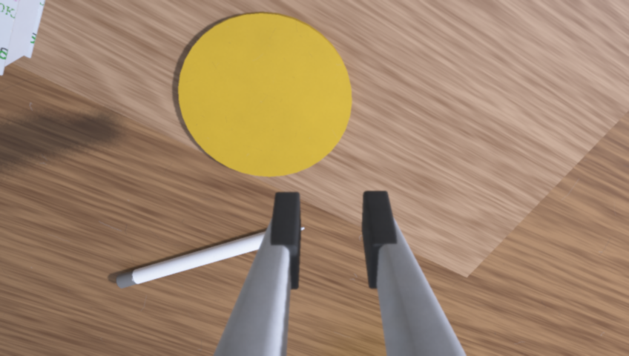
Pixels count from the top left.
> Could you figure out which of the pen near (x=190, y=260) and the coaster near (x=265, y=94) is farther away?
The pen
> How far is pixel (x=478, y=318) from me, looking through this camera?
Approximately 33.5 cm
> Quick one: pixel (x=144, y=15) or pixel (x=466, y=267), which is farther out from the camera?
Pixel (x=466, y=267)
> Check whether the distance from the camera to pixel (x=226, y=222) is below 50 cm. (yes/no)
Yes
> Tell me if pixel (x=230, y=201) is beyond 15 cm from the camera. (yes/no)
Yes
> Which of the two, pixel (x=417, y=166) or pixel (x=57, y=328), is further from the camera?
Pixel (x=57, y=328)
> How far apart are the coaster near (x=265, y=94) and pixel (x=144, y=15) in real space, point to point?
Approximately 6.7 cm
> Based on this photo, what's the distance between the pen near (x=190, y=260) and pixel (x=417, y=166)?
Approximately 14.7 cm
